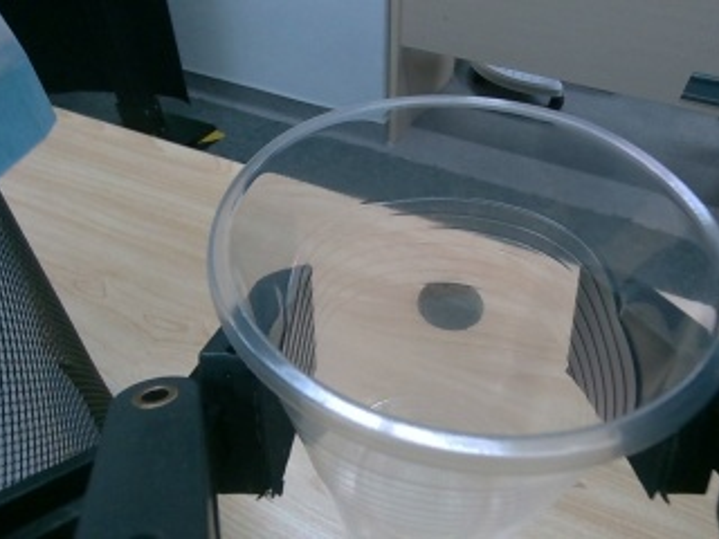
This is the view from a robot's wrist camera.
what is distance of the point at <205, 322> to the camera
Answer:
Roughly 355 millimeters.
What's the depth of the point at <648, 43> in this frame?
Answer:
The depth is 1105 millimeters.
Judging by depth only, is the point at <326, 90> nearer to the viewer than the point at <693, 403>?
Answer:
No.
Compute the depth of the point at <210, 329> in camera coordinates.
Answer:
350 millimeters.
